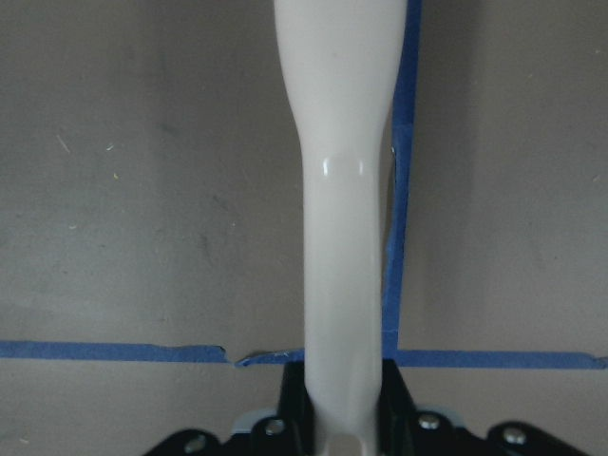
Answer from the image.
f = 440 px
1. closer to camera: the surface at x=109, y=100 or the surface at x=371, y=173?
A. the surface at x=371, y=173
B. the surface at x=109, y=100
A.
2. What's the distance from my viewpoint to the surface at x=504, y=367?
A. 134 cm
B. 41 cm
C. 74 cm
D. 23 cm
D.
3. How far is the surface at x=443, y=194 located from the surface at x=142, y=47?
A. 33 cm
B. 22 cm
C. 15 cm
C.
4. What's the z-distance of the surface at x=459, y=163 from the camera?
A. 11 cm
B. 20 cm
B.
